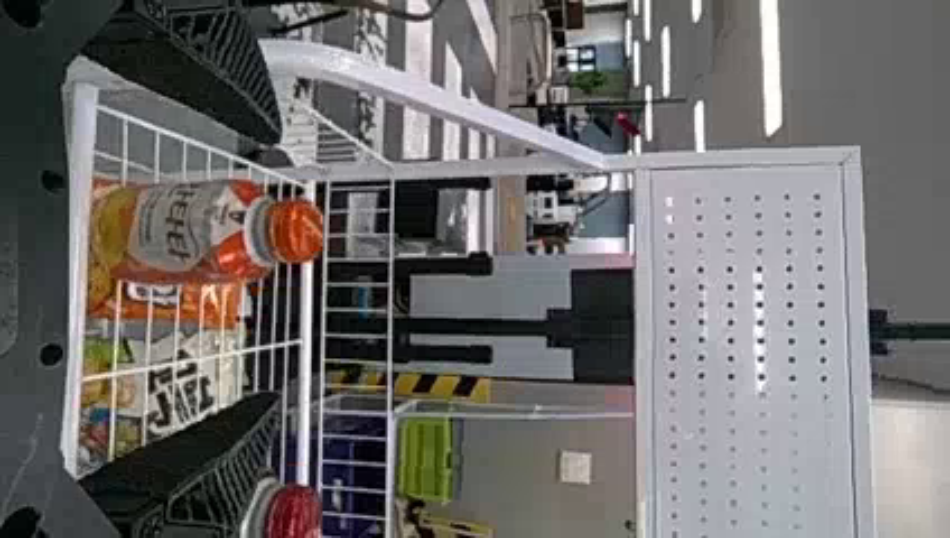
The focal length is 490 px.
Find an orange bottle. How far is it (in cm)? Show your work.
Location: (209, 232)
Opposite edges: (92, 236), (321, 227)
Size in pixels = √((321 − 92)² + (236 − 227)²) = 229 px
Actual size ≈ 13.7 cm
Depth = focal length × actual size ÷ size in pixels = 490 × 13.7 ÷ 229 = 29.3 cm
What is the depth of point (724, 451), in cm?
43.1
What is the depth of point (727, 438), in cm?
43.1
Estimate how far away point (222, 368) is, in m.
0.53
